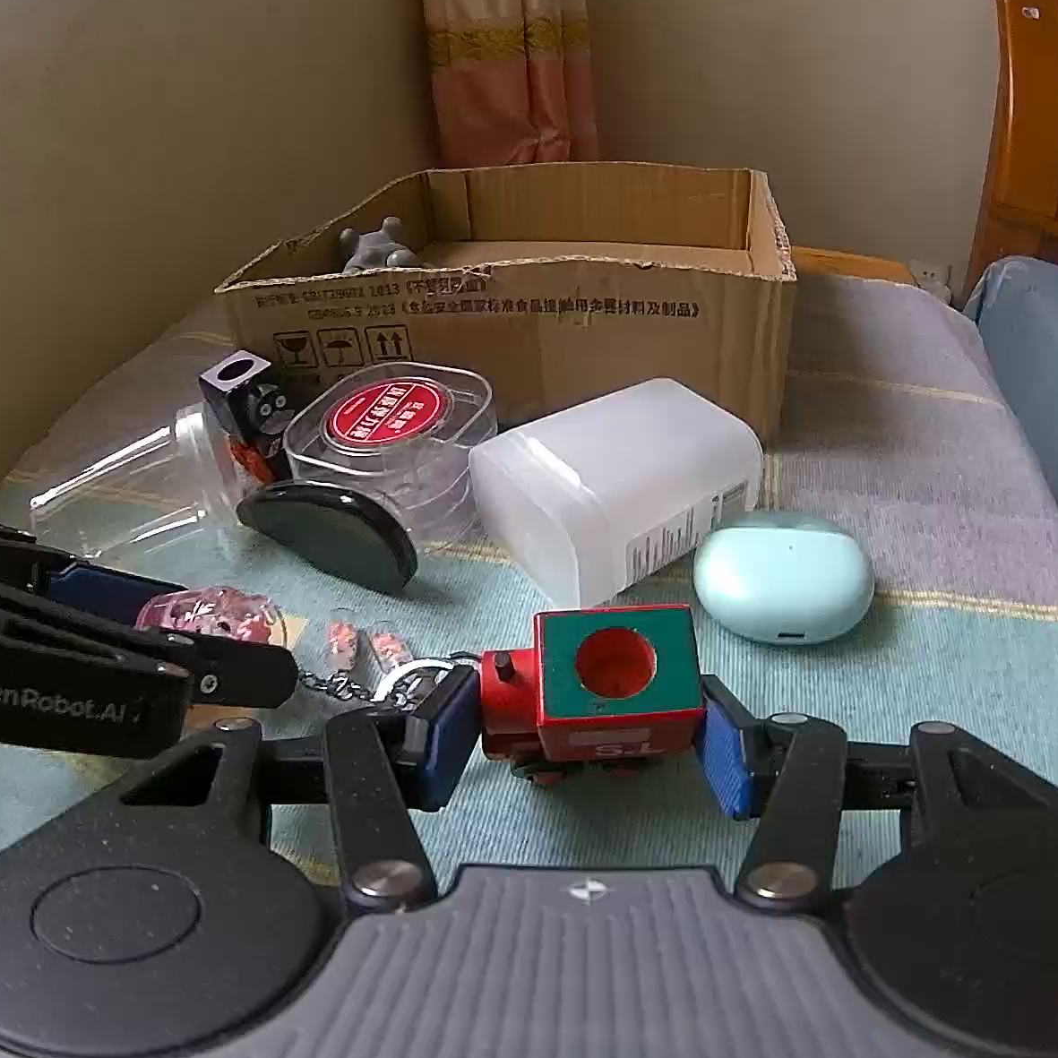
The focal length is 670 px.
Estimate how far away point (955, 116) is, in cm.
90.2
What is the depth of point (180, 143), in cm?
44.0
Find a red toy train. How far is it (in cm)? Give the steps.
Location: (602, 692)
Edges: (584, 610), (595, 762)
Size in the image = √((595 − 584)² + (762 − 610)²) = 152 px
Actual size ≈ 3.1 cm
Depth = focal length × actual size ÷ size in the image = 670 × 3.1 ÷ 152 = 13.7 cm
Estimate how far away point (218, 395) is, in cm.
25.4
